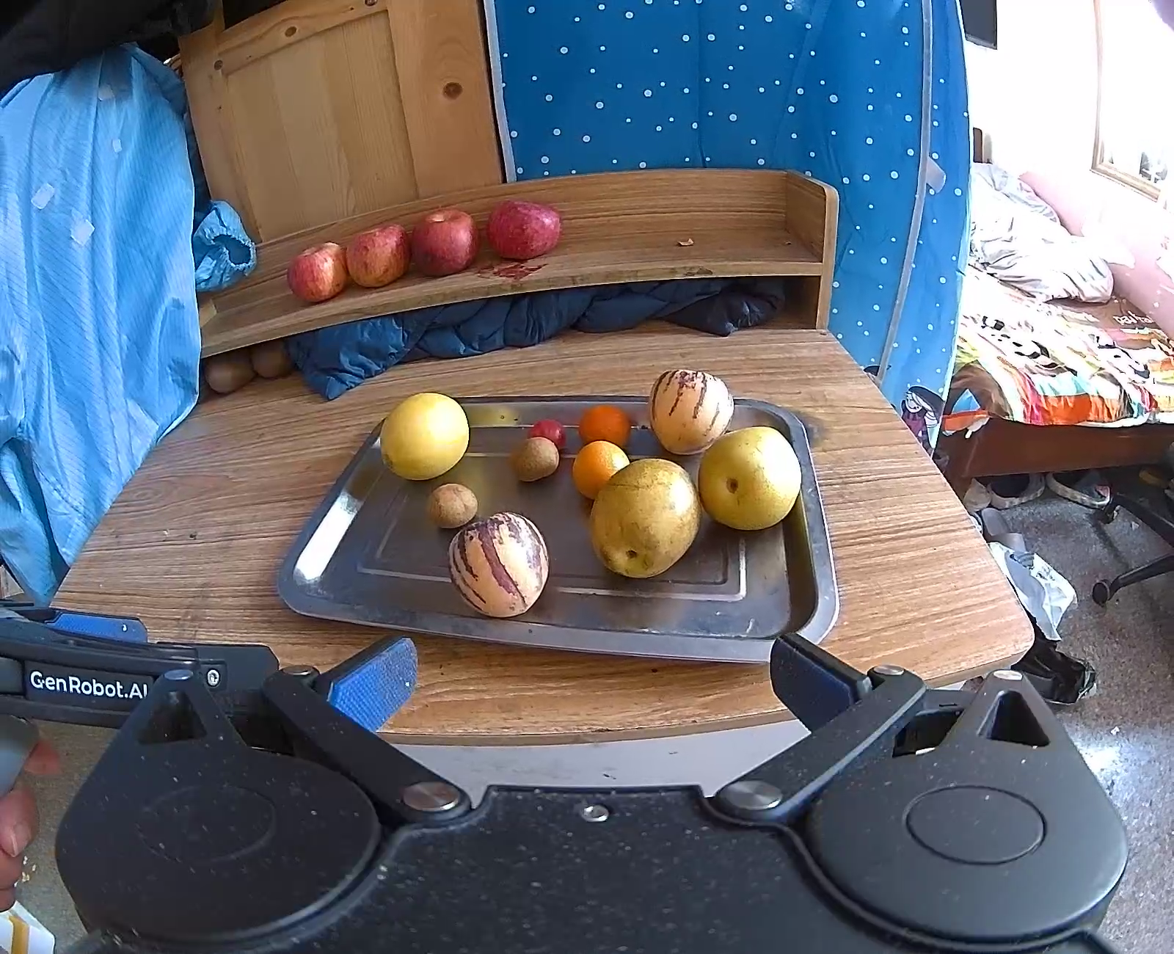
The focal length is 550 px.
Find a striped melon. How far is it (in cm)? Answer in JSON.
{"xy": [499, 561], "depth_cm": 23.7}
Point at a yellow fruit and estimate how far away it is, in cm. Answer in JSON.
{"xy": [425, 432], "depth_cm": 32.7}
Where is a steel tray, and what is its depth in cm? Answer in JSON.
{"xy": [368, 558], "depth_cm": 30.7}
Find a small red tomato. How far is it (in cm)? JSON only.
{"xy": [548, 428], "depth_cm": 35.5}
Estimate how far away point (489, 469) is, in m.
0.36
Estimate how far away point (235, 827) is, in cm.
4.2
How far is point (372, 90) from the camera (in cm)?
40.0
